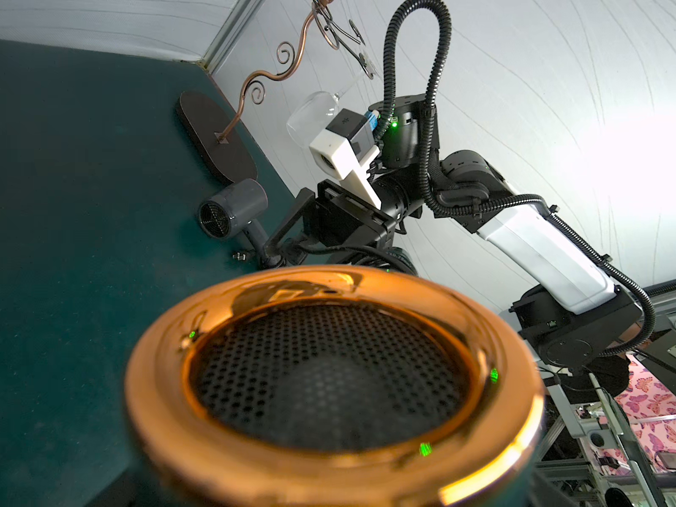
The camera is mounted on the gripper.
Looking at this photo, is point (640, 79) or point (216, 18) farther from where the picture was taken?
a: point (640, 79)
b: point (216, 18)
-> b: point (216, 18)
Tell me if point (62, 124) is beyond 0.2 m from the camera.
a: Yes
b: No
-> a: Yes
Distance of point (146, 279) from the lens?
a: 0.373 m
b: 0.656 m
c: 0.212 m
-> a: 0.373 m
Give me the direct distance from point (50, 403) to point (474, 229).
a: 0.270 m
b: 0.460 m
-> b: 0.460 m
Depth difference? point (625, 83) vs. point (50, 403).
a: 0.461 m
b: 0.258 m
-> b: 0.258 m
Estimate the camera's range to point (474, 229).
a: 0.091 m
b: 0.140 m
c: 0.327 m
d: 0.214 m
-> c: 0.327 m
